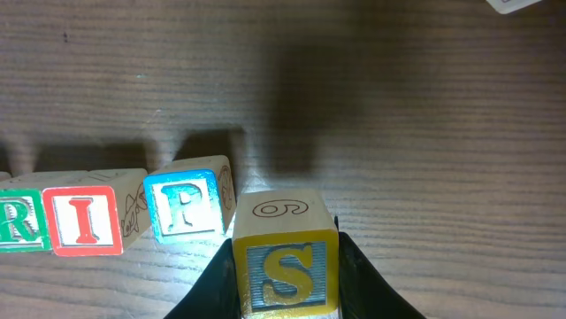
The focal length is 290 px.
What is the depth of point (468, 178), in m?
0.142
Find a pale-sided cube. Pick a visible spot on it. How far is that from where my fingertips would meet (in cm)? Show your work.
Where the fingertips would meet: pixel (279, 263), depth ≈ 9.5 cm
Pale-sided cube: pixel (286, 231), depth ≈ 8.2 cm
Forward = object depth − fingertip depth = 8.2 − 9.5 = -1.3 cm
Right of the fingertips ≈ 0.2 cm
Down from the fingertips ≈ -1.4 cm
Distance = √(forward² + right² + down²) = √((-1.3)² + 0.2² + (-1.4)²) = 1.9 cm
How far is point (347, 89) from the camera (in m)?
0.135
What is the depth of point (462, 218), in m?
0.146
